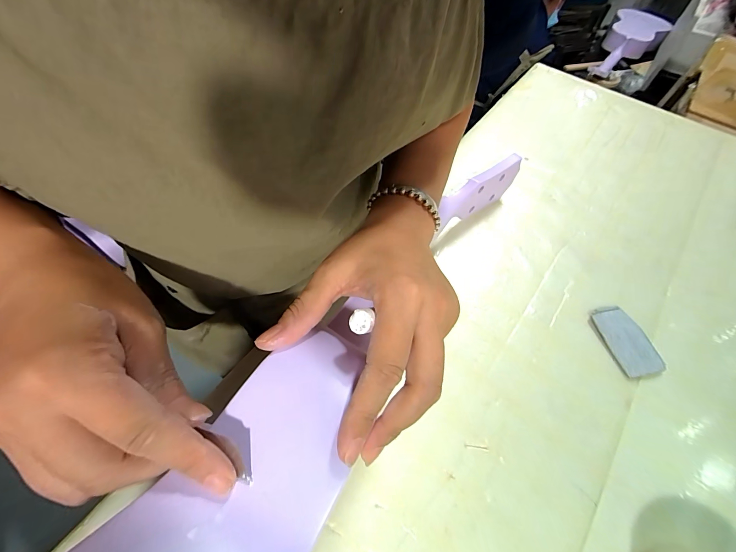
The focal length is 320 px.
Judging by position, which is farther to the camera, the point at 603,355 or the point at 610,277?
the point at 610,277

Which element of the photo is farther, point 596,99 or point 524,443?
point 596,99

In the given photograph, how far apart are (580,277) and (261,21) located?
1.303 feet

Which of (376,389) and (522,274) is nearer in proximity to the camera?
(376,389)

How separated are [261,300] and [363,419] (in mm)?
209

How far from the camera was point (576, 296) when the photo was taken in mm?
356

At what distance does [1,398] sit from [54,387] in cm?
1.9

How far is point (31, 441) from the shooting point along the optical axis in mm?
121

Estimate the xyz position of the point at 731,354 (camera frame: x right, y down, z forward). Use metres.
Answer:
(0.472, 0.102, 0.413)

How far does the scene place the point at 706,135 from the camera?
1.812 ft

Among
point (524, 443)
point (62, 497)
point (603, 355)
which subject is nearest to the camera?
point (62, 497)

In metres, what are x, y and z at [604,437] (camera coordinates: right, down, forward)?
(0.217, 0.148, 0.291)

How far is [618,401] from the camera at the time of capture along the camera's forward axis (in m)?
0.306

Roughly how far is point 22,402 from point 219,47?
141 millimetres

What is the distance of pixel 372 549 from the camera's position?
0.815 feet

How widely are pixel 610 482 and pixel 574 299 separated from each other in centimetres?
17.4

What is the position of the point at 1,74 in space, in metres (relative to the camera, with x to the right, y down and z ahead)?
(-0.116, -0.064, 0.100)

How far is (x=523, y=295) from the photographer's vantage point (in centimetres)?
36.3

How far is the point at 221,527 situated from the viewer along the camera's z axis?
5.12 inches

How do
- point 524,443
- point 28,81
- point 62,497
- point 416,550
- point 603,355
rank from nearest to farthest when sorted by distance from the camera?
point 28,81, point 62,497, point 416,550, point 524,443, point 603,355

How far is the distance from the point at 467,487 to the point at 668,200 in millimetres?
526

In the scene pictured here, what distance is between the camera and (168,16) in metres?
0.098

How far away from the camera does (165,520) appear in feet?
0.420
